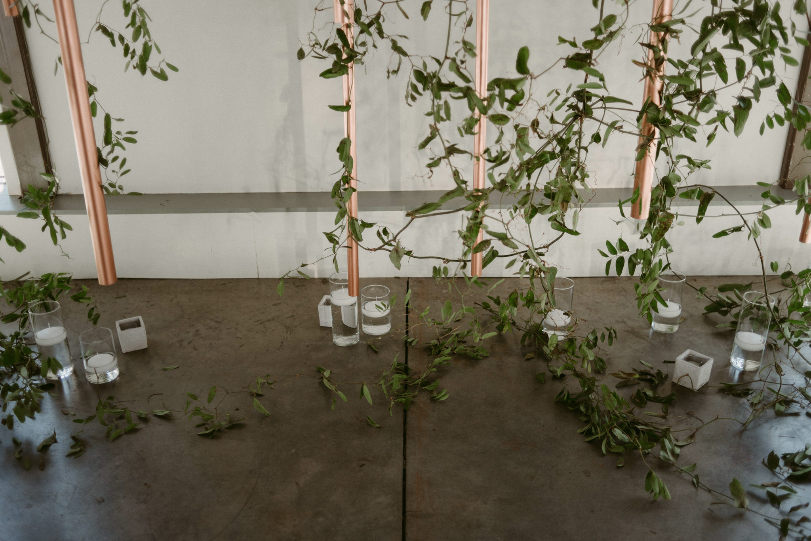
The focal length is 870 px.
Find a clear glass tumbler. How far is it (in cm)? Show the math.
Pixel: (51, 336)
Edges: (40, 301), (63, 377)
Apparent size = sqrt((63 - 40)^2 + (377 - 301)^2) = 79 px
True size ≈ 18.6 cm
Distance from the camera = focal length * true size / apparent size = 870 * 18.6 / 79 = 204.8 cm
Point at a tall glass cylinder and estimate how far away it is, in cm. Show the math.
Pixel: (752, 330)
Edges: (744, 369), (760, 292)
Apparent size = sqrt((760 - 744)^2 + (369 - 292)^2) = 79 px
True size ≈ 18.4 cm
Distance from the camera = focal length * true size / apparent size = 870 * 18.4 / 79 = 202.6 cm
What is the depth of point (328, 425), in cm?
185.4
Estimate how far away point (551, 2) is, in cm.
253.2
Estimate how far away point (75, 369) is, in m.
2.065
